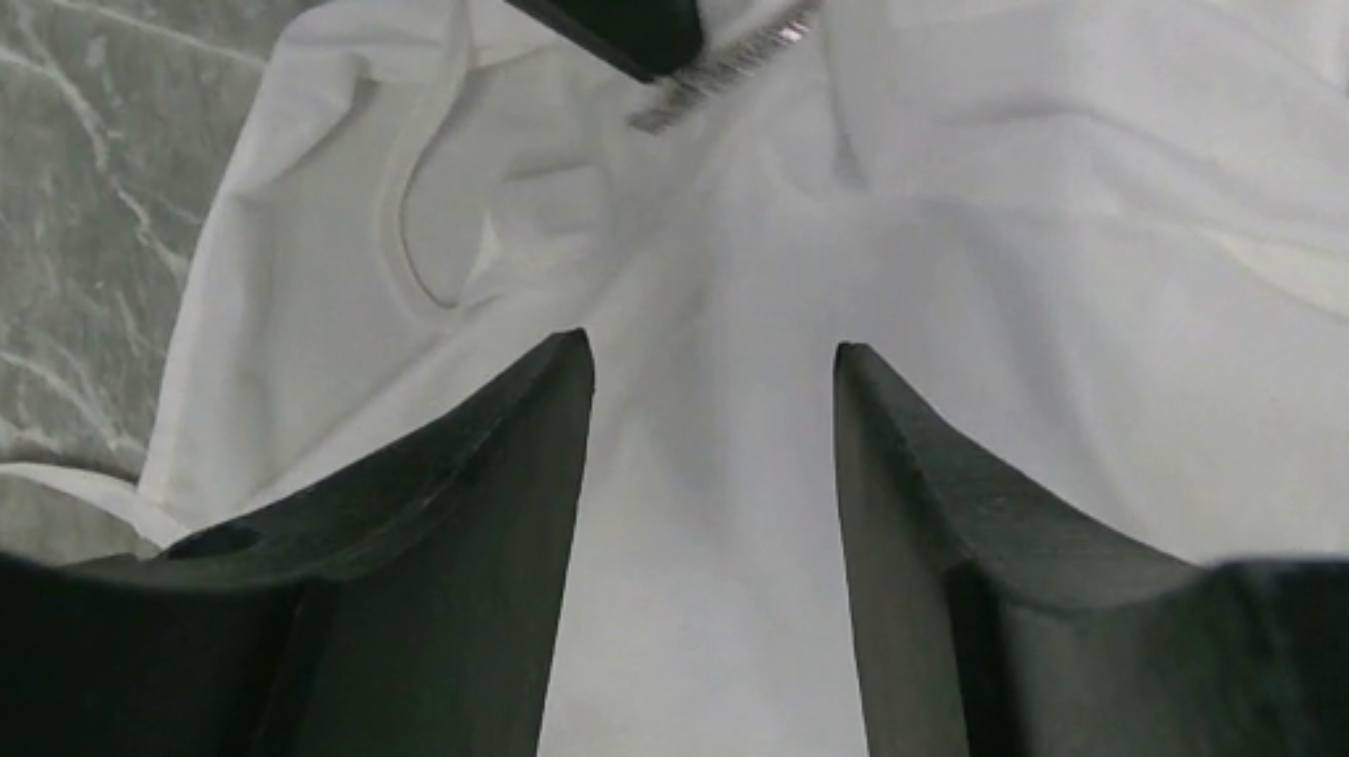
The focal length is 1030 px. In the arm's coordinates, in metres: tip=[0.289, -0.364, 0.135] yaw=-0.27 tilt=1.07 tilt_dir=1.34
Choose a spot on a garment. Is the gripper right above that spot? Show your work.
Garment: at (1101, 153)
Where the gripper would land: (762, 397)
Gap right in the picture ≈ 0.088 m
Gap up in the picture ≈ 0.064 m
Picture right, in the arm's axes = (cos(yaw), sin(yaw)) = (cos(-0.27), sin(-0.27)) = (0.964, -0.267)
Picture up, in the arm's axes = (-sin(yaw), cos(yaw)) = (0.267, 0.964)
Move = gap right * picture right + gap up * picture up = 0.088 * (0.964, -0.267) + 0.064 * (0.267, 0.964) = (0.102, 0.038) m
Goal = tip + move = (0.289, -0.364) + (0.102, 0.038) = (0.391, -0.326) m
Distance to move = sqrt(0.102^2 + 0.038^2) = 0.109 m
Lined up (within 0.02 m)? 0.109 >= 0.02, so no
